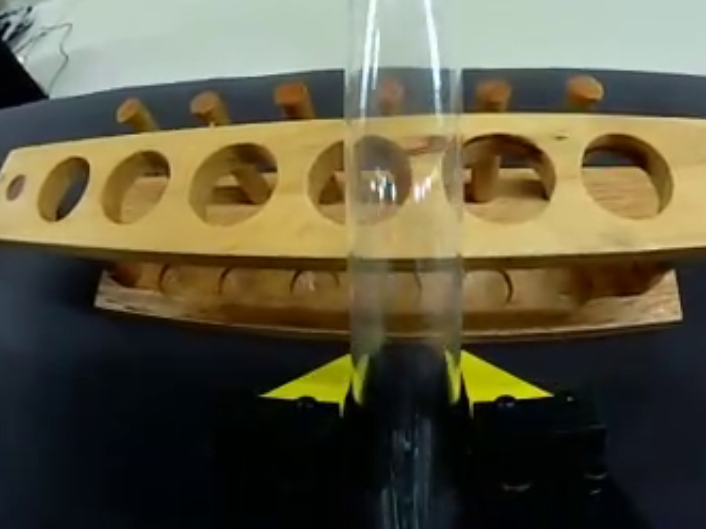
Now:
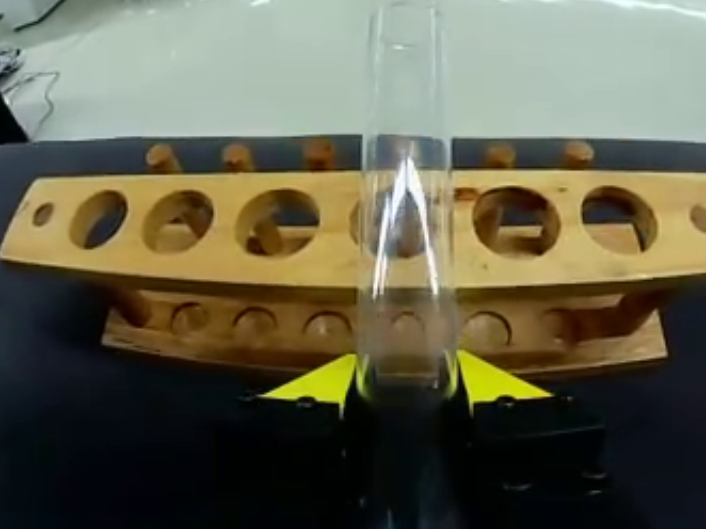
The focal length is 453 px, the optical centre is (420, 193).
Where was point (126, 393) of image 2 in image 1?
[121, 354]
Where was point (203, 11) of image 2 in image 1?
out of view
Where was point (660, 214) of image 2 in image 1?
[676, 170]
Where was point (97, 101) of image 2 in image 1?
[111, 47]
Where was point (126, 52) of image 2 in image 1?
out of view
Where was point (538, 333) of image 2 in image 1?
[543, 290]
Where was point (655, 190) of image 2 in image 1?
[673, 141]
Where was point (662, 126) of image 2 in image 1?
[688, 55]
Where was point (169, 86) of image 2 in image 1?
[184, 25]
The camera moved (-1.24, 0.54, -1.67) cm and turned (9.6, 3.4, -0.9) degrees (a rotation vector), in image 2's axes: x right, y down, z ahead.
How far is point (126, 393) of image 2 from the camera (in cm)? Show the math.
Match in image 1: (121, 354)
Lens distortion: too large to triangulate
Estimated depth ~ 14.8 cm
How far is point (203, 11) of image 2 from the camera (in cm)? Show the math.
Match in image 1: out of view, so can't triangulate
Estimated depth ~ 202.1 cm
